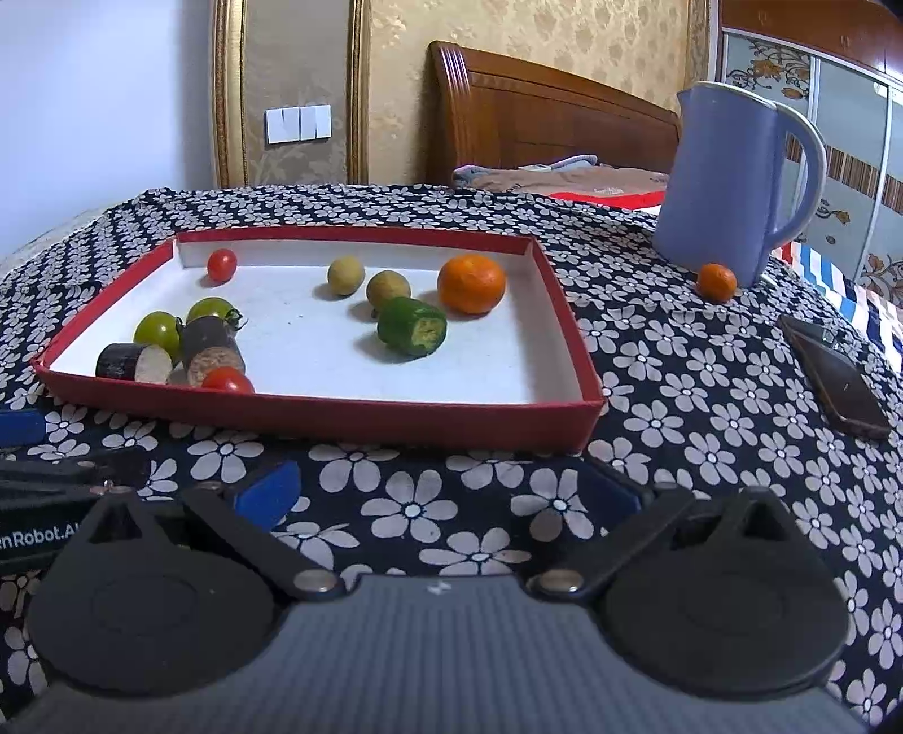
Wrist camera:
- Thinking about the wooden headboard at column 503, row 113, would the lilac jug need to go farther away from the camera or closer to the camera to end up in the same spot?
- farther
- Moving the lilac jug horizontally to reach the wooden headboard at column 503, row 113: right or left?
- left
- Which direction, right or left, gets the small orange at column 472, row 281 over to the lilac jug?
- right
- Toward which side of the frame must the red tray at column 512, row 378 be moved to get to the lilac jug? Say left or right.
- right
- For the wooden headboard at column 503, row 113 to reach the small orange at column 472, row 281, which depth direction relative to the camera is needed: farther or closer?
- closer
- Which way, closer to the camera or farther from it, must the red tray at column 512, row 378 be carried to arrive at the wooden headboard at column 503, row 113?
- farther
- Estimate the width of the small orange at column 472, row 281: is it below 30 millimetres? (Y/N)
- N
